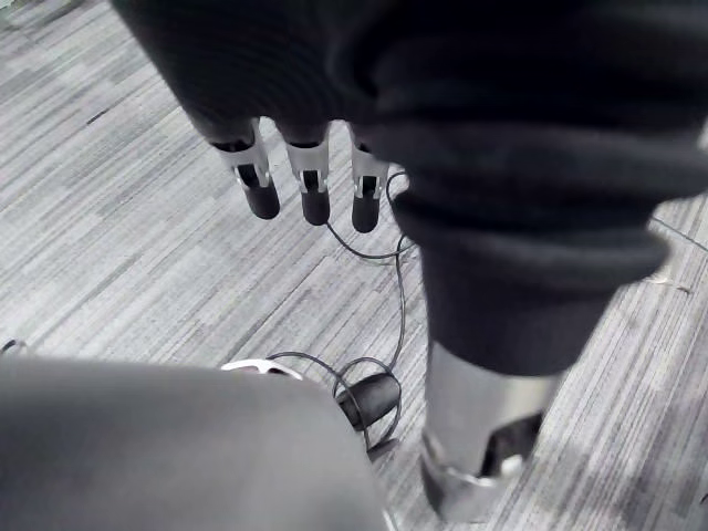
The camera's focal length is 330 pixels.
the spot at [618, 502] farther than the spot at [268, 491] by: 31.6 cm
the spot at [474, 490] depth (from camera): 14.0 cm
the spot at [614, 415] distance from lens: 54.1 cm
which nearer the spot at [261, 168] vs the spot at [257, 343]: the spot at [261, 168]
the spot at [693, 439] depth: 52.7 cm
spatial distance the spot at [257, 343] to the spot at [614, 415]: 60.0 cm
